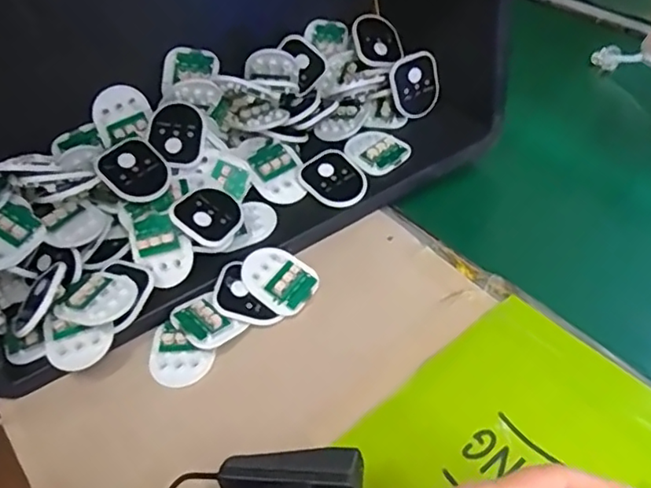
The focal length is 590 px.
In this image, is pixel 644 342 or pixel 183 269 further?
pixel 644 342

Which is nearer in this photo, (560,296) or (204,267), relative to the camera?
(204,267)

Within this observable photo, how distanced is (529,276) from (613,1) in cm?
42.2

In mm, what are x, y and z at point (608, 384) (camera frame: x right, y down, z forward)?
(184, 91, 382)

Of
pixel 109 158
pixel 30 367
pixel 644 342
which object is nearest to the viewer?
pixel 30 367

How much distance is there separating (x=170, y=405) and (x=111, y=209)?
0.175 meters

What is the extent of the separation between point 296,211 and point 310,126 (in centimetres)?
10.4

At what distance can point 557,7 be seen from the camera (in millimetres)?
774

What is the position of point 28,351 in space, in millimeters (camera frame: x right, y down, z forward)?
(-218, 79, 434)

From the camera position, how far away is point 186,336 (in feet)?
1.404

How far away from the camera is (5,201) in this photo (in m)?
0.435

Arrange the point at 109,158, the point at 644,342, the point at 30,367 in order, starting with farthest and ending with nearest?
the point at 644,342
the point at 109,158
the point at 30,367

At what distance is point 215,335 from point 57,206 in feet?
0.559

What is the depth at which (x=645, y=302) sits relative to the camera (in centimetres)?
63.5

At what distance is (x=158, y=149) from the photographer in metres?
0.502

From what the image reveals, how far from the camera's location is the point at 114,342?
440 mm

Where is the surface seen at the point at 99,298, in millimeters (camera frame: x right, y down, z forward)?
(-166, 40, 433)

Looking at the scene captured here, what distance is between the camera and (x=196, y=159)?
1.647 ft

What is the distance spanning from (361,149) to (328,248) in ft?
0.353

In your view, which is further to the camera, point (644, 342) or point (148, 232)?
point (644, 342)

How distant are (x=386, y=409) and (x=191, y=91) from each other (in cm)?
31.7

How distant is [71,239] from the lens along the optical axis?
1.505 feet

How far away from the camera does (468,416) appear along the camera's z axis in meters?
0.380
